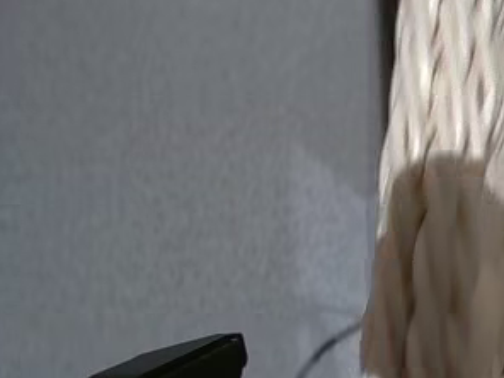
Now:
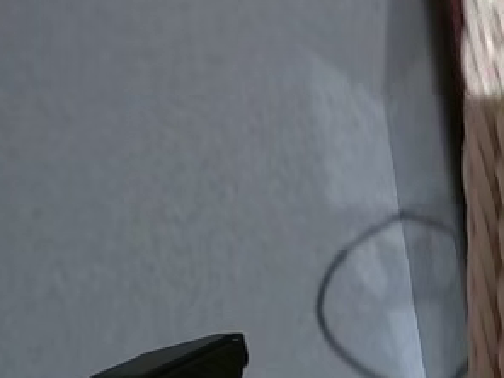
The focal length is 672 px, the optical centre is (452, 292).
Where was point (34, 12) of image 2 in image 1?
[13, 71]
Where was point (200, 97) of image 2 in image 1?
[171, 175]
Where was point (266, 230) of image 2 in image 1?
[222, 323]
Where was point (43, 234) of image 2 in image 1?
out of view
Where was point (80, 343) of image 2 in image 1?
out of view
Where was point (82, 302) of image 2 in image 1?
out of view
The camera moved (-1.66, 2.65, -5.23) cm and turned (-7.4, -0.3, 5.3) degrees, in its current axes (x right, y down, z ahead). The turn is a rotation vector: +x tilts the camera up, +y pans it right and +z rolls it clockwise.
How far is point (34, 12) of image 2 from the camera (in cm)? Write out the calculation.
In image 1: (13, 71)
Lens distortion: too large to triangulate
Estimated depth ≈ 57.7 cm
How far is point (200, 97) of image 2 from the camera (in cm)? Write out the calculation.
In image 1: (171, 175)
Lens distortion: small
Corrected for the turn = (171, 175) rotated by (7.4, 0.3, -5.3) degrees = (153, 111)
Disparity in x = 153 − 200 = -47 px
Pixels from centre = 153 − 452 = -299 px
Depth = (focal length × move right − pixels from centre × move ahead) ÷ disparity = (672 × (-1.66) − (-299) × (-5.23)) ÷ (-47) = (-1115.52 − 1563.77) ÷ (-47) = -2679.29 ÷ (-47) = 57.0 cm
